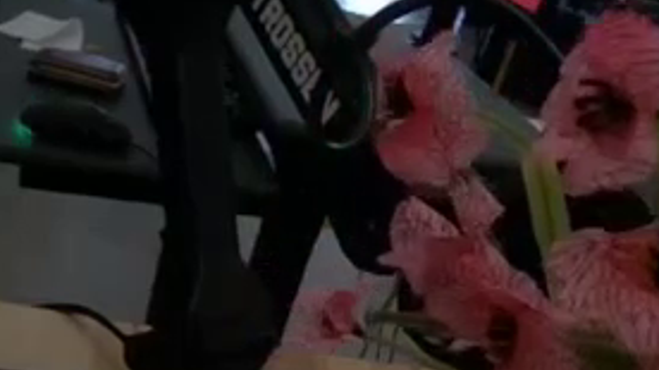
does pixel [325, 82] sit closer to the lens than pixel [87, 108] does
yes
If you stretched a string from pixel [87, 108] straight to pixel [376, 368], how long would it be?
46.3cm
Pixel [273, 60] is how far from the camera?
44.5cm
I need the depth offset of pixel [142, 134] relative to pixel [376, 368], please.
17.1cm
